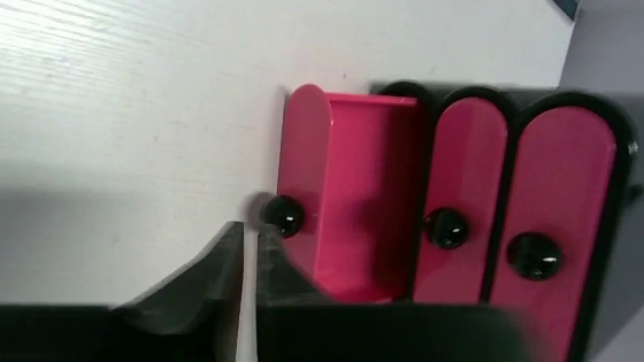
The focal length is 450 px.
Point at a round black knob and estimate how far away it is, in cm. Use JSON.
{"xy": [533, 254], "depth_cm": 28.0}
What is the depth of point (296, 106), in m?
0.311
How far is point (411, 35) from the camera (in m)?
0.397
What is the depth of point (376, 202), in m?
0.397
